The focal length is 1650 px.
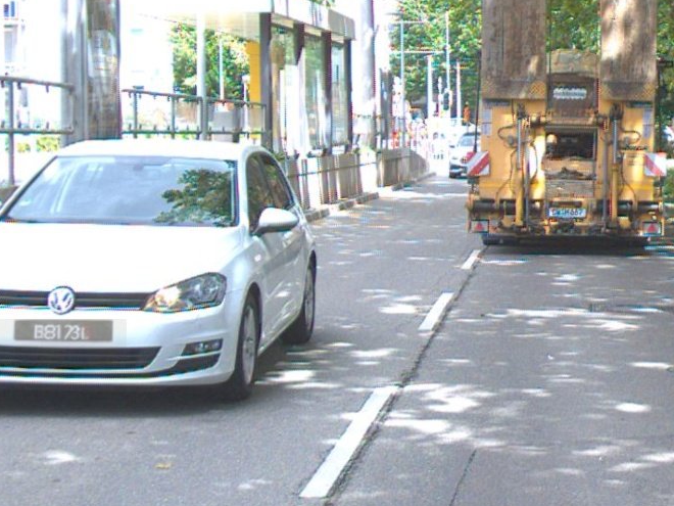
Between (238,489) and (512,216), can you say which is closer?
(238,489)

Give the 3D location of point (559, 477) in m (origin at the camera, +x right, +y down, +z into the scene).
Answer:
(0.99, 0.96, 7.37)

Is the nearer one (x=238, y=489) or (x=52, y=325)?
(x=238, y=489)

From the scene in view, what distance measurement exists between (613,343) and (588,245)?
11.0 metres

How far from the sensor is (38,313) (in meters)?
9.75

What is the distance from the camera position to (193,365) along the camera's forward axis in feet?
31.9

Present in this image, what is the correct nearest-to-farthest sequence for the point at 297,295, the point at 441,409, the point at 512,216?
the point at 441,409 → the point at 297,295 → the point at 512,216

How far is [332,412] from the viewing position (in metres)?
9.38

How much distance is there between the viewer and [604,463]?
25.4 ft

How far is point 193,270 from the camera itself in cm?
984

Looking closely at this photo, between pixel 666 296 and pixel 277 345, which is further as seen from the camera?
pixel 666 296

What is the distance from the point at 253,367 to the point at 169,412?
30.9 inches

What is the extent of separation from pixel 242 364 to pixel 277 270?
0.76m

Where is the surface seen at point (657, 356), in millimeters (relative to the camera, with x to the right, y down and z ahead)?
(2241, 704, 11502)

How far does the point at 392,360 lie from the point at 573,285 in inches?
233

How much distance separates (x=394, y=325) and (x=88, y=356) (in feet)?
13.6

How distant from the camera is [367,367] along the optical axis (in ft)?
36.7

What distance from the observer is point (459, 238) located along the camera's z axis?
2457 centimetres

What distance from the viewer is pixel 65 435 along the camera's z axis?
8720 mm

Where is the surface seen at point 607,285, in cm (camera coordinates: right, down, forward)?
(277, 34, 1691)

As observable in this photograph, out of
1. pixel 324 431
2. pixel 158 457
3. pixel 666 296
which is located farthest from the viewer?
pixel 666 296

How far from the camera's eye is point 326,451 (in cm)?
831

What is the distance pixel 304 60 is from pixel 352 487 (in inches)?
924
